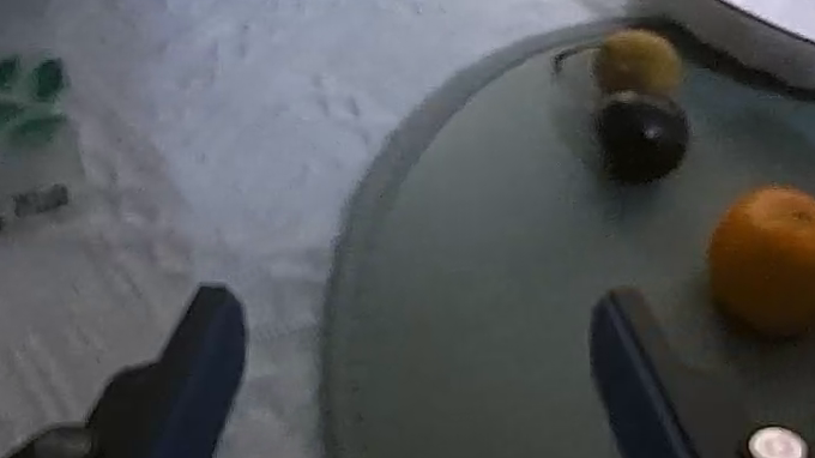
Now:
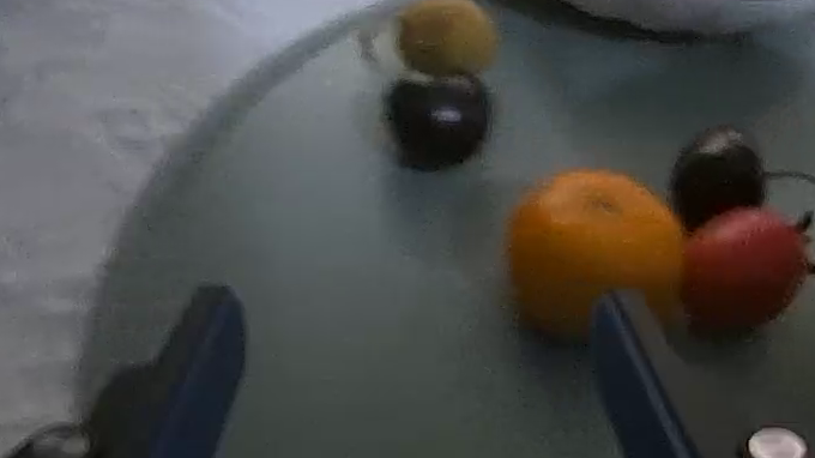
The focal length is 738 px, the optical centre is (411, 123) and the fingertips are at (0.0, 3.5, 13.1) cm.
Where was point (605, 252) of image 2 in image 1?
[802, 257]
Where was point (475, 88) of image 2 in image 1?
[675, 112]
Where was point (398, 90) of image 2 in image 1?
[608, 107]
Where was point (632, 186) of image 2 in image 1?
out of view
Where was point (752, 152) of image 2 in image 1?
out of view
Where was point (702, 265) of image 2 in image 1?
out of view
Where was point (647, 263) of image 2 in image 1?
out of view
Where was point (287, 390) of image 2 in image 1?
[488, 374]
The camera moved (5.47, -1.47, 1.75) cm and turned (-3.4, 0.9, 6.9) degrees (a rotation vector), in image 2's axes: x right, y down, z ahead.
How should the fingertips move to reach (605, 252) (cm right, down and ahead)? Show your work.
In image 1: (802, 257)
Lens distortion: too large to triangulate
Depth ≈ 14.1 cm
Right of the camera ≈ 3.8 cm
Down from the camera ≈ 2.6 cm
From the fingertips = (right, down, depth) − fingertips = (3.8, 2.6, 14.1) − (0.0, 3.5, 13.1) = (3.8, -0.9, 1.0) cm
Would the fingertips close on that exact spot? maybe
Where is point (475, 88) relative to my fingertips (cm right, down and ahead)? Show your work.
In image 1: (675, 112)
Lens distortion: too large to triangulate
Depth ≈ 18.6 cm
Right of the camera = (x − centre x) × depth ÷ focal length = (475 − 411) × 18.6 ÷ 738 = 1.6 cm
Down from the camera = (y − centre y) × depth ÷ focal length = (88 − 123) × 18.6 ÷ 738 = -0.9 cm
From the fingertips = (right, down, depth) − fingertips = (1.6, -0.9, 18.6) − (0.0, 3.5, 13.1) = (1.6, -4.4, 5.5) cm
Would the fingertips close on that exact spot? no
